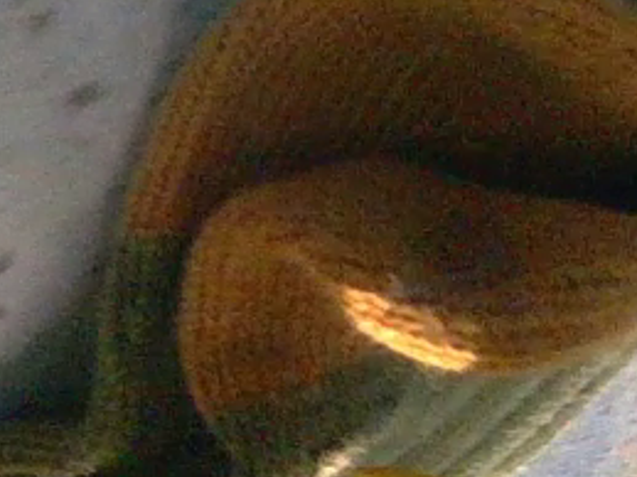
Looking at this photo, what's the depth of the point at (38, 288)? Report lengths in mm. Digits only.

86

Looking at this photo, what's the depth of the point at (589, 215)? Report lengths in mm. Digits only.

85

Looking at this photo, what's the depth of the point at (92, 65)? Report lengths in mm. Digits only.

73

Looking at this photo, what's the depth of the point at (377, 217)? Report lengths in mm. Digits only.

80

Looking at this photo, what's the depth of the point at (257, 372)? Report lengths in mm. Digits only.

90

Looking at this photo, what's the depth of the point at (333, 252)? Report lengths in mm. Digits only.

79

